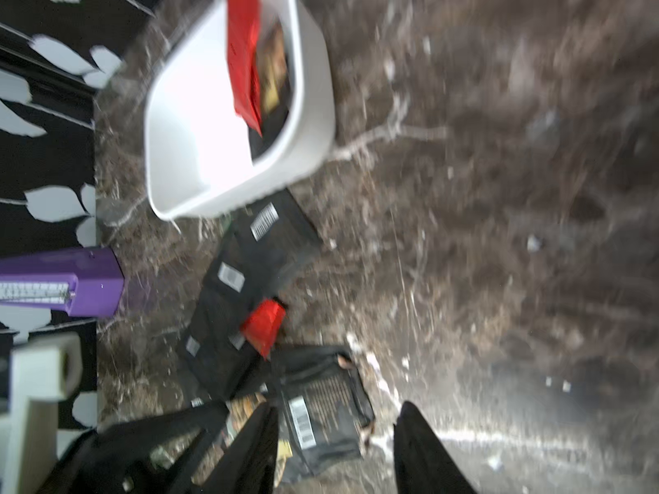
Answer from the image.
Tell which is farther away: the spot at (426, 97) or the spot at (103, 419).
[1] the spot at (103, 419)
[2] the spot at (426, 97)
1

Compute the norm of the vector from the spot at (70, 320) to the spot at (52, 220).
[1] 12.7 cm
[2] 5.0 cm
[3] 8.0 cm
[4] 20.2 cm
4

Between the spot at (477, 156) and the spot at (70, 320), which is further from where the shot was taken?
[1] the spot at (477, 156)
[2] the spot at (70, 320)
2

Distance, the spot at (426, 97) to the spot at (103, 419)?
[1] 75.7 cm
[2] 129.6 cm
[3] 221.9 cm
1

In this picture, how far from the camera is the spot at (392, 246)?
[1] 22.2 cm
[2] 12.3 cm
1

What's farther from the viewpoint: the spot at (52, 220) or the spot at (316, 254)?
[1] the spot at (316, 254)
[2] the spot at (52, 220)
2

